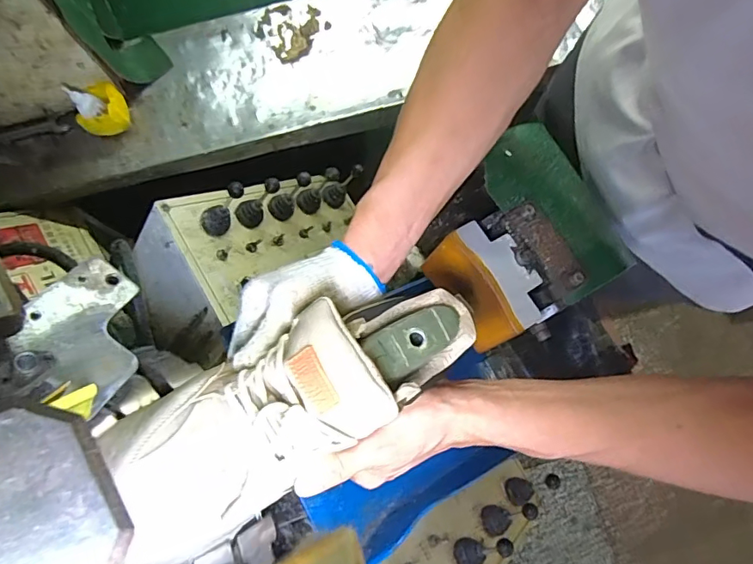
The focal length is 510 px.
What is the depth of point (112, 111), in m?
0.765
